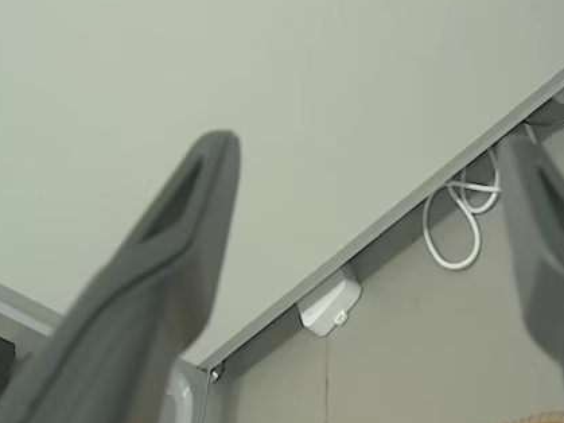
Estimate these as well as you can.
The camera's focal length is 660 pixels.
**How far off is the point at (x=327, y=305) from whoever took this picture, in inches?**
Looks like 37.4 in.

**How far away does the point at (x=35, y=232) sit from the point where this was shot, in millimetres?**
Close to 880 mm.

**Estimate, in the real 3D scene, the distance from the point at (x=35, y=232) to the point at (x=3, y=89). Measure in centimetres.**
20.7 cm or so.

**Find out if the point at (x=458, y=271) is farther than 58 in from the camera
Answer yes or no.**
no

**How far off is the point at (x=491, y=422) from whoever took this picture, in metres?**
Maybe 0.658 m.

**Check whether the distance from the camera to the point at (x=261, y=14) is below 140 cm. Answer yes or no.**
yes

